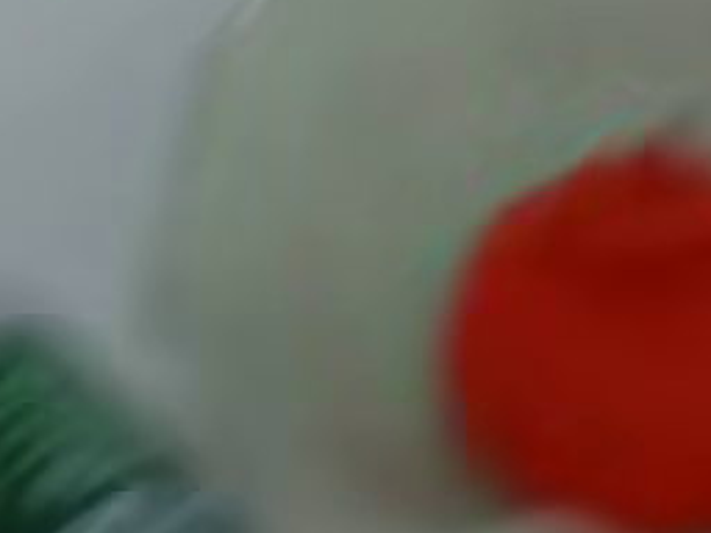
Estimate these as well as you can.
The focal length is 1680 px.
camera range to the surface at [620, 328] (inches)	13
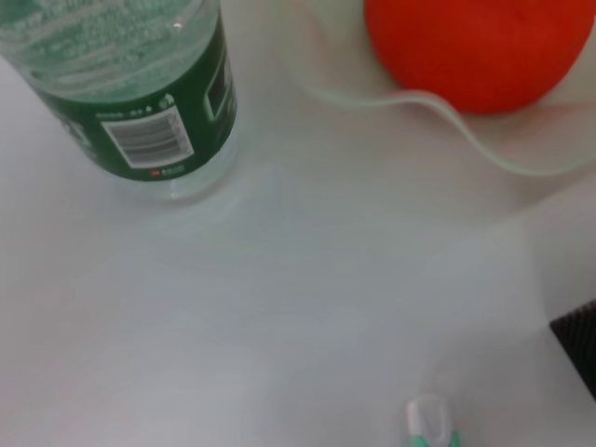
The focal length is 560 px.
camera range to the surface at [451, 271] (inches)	9
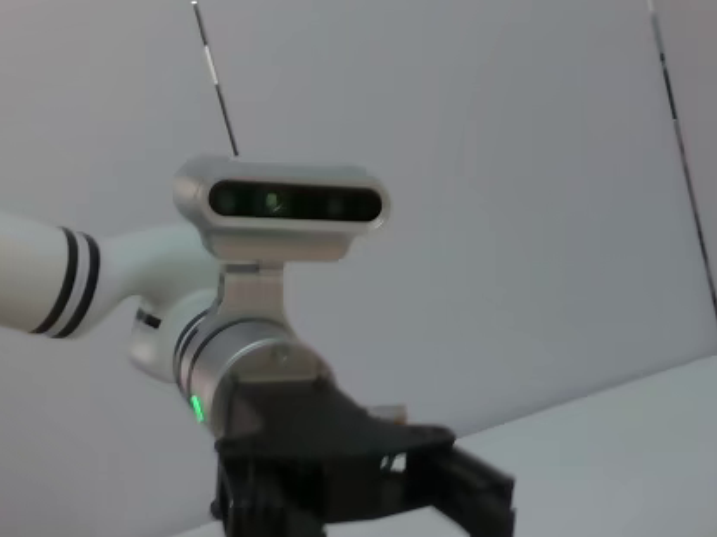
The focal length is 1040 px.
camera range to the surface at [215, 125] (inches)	35
